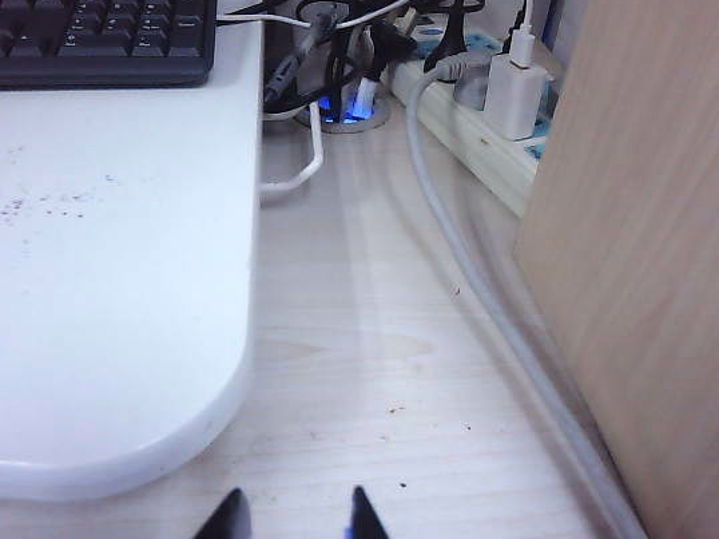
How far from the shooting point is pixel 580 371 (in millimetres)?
268

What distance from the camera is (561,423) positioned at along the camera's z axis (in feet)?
0.834

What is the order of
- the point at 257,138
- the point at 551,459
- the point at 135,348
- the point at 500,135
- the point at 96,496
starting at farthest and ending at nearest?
the point at 500,135, the point at 257,138, the point at 551,459, the point at 135,348, the point at 96,496

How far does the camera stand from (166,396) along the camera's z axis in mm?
189

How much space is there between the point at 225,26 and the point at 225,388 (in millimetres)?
314

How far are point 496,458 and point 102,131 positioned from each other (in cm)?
24.2

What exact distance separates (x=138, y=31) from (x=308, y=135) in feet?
0.421

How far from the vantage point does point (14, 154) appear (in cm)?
28.6

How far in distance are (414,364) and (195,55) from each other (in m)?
0.210

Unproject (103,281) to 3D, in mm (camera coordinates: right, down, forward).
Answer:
(-94, 4, 226)

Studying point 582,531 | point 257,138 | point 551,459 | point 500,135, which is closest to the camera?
point 582,531

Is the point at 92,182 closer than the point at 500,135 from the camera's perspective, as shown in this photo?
Yes

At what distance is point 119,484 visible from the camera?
6.93 inches

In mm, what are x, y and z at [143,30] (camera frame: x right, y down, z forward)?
(-124, -138, 349)

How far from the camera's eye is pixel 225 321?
0.702 ft

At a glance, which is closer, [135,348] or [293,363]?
[135,348]

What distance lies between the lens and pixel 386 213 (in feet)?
1.201

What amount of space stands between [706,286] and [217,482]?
181mm

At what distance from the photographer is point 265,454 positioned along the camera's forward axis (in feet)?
0.785

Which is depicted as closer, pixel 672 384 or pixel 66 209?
pixel 672 384

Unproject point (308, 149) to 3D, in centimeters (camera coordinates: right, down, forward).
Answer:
(-3.5, -8.3, 41.6)

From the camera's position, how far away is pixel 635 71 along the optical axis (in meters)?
0.219

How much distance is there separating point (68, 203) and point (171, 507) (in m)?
0.132
